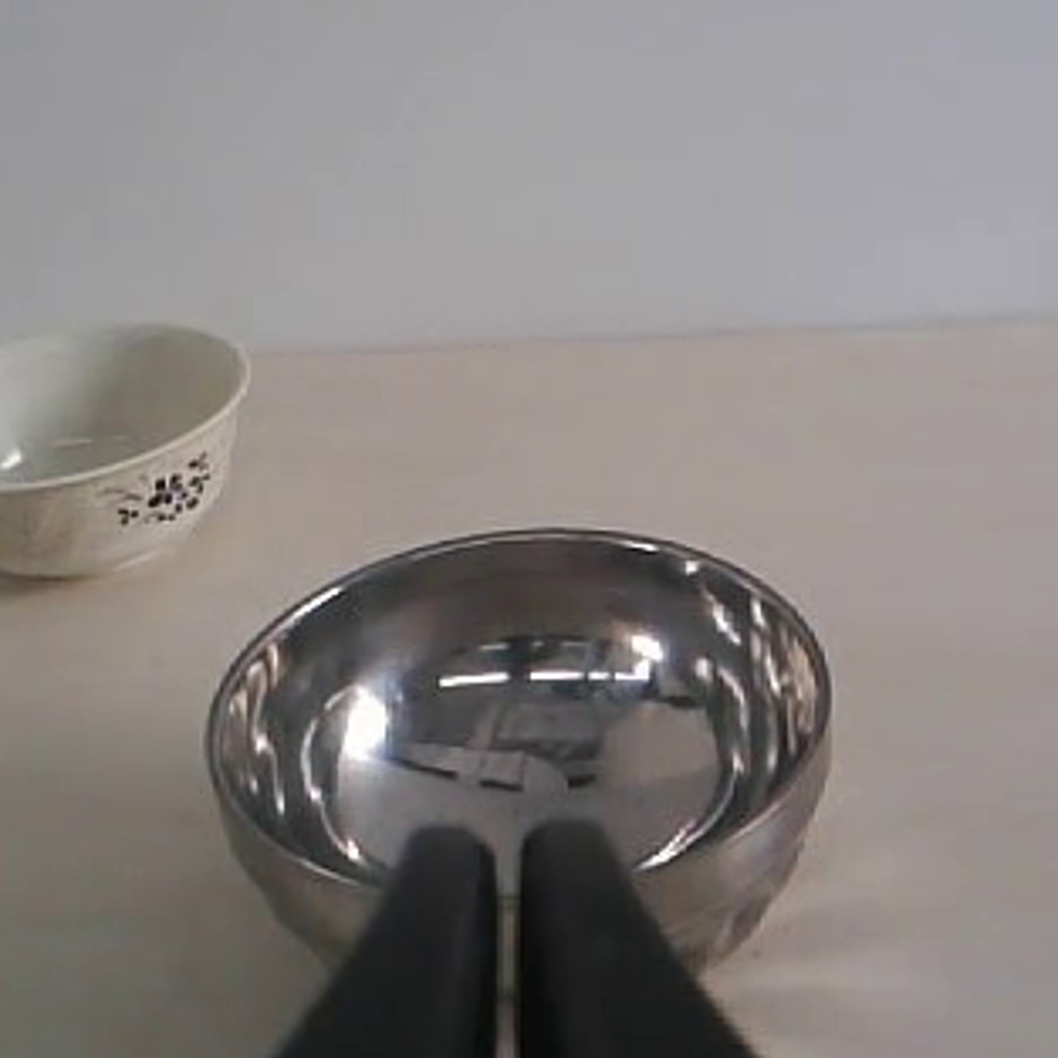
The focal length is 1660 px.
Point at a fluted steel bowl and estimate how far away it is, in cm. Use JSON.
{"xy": [518, 718], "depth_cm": 40.4}
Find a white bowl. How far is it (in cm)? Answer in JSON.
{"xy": [59, 447], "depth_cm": 61.2}
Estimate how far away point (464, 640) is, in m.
0.416
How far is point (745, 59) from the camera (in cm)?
64.3
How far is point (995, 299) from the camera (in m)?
0.688
